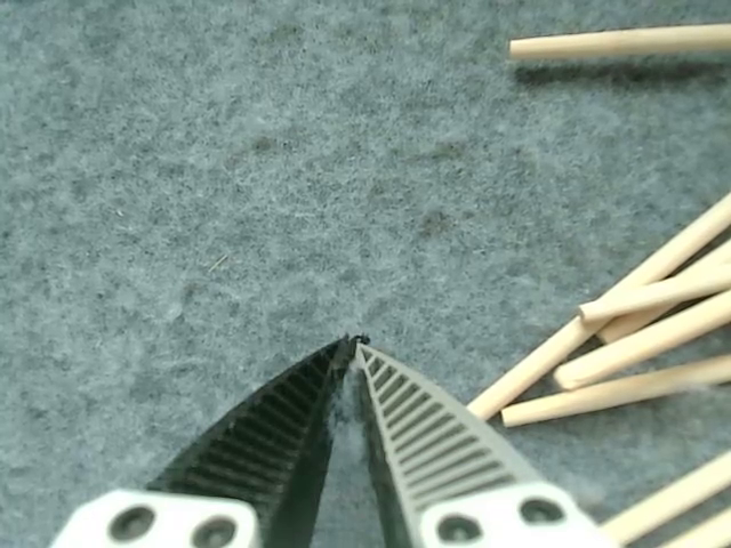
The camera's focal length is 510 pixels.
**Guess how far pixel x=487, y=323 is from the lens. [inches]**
~5.0 in

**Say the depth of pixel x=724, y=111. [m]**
~0.124 m

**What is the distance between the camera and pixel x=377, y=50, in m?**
~0.137 m

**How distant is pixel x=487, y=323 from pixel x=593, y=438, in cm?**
~3.6 cm

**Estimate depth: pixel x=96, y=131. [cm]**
~14.6 cm

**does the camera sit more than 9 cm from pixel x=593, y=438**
yep

